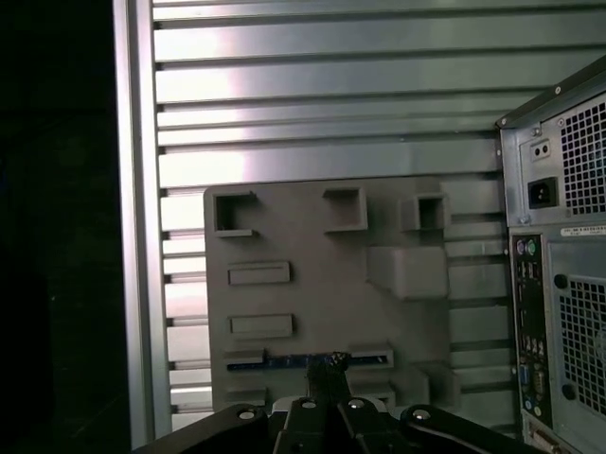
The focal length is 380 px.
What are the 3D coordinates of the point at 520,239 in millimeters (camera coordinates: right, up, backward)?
(191, -8, -326)

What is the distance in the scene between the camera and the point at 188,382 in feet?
1.12

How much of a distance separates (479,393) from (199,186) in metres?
0.33

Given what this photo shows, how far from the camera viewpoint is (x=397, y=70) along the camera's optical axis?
0.35 m

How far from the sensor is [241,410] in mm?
105

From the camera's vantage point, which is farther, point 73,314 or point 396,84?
point 73,314

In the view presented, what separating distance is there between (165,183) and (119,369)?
103.2 centimetres

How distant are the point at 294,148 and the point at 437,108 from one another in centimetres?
14.3

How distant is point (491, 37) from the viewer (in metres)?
0.36

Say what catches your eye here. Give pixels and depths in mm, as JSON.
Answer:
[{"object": "grey moulded fixture tray", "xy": [313, 284], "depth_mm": 339}]

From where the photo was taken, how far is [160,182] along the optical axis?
347mm

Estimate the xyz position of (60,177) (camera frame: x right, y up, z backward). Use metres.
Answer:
(-0.763, 0.169, -1.164)

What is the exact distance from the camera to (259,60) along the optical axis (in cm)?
35.3

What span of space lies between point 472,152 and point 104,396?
4.127 ft

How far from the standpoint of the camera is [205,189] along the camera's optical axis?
0.34 m

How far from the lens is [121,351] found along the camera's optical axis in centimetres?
115.3

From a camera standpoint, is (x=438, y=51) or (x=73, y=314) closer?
(x=438, y=51)

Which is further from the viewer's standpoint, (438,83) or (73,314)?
(73,314)
